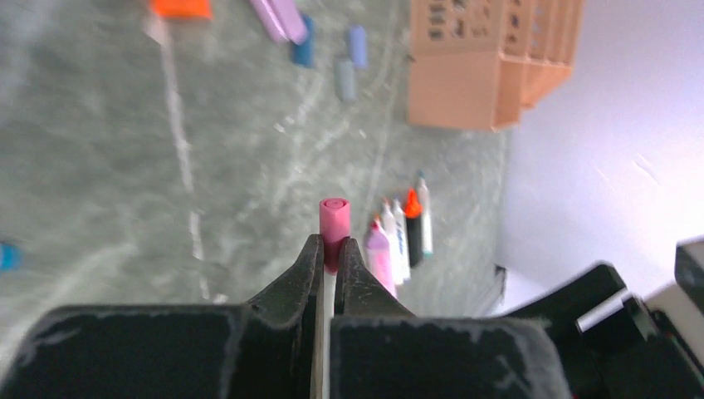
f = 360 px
Which is more close to camera, the surface at (263,185) or the surface at (142,112)?
surface at (142,112)
How far is the surface at (134,238) away from the surface at (263,185) in millimeters? Roughly is fine. Digits only.
85
Tell me the distance from the viewpoint to the surface at (671,100). Give it in millimeters. Roughly is fine. Digits only.
536
